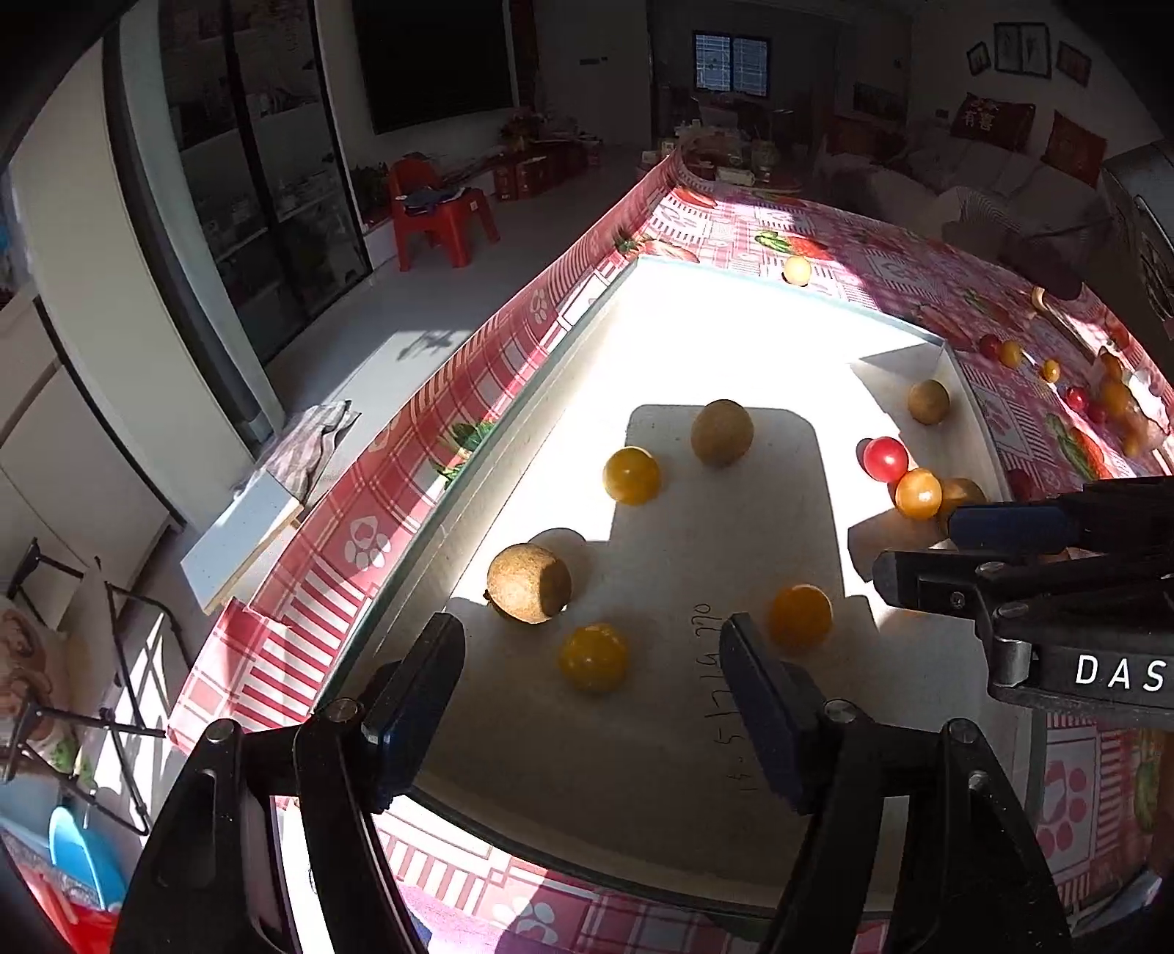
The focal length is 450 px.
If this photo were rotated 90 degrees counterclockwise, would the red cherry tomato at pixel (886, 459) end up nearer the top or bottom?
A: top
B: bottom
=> A
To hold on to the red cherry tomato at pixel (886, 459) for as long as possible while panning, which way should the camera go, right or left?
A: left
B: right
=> B
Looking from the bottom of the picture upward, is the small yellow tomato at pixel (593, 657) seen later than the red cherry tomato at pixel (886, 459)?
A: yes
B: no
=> B
